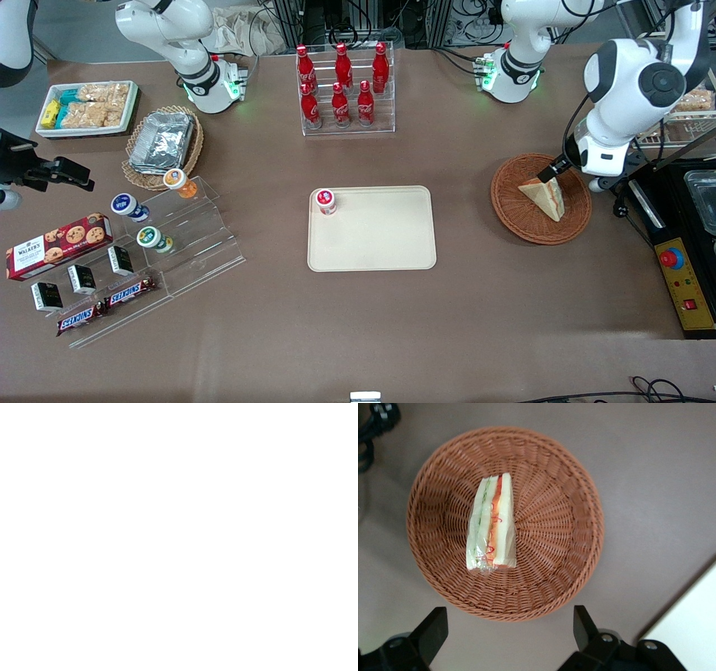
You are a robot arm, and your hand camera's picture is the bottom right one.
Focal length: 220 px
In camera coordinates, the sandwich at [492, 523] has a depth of 27.9 cm.
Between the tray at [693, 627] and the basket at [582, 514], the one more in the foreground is the basket.
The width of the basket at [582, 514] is 29.4 cm.
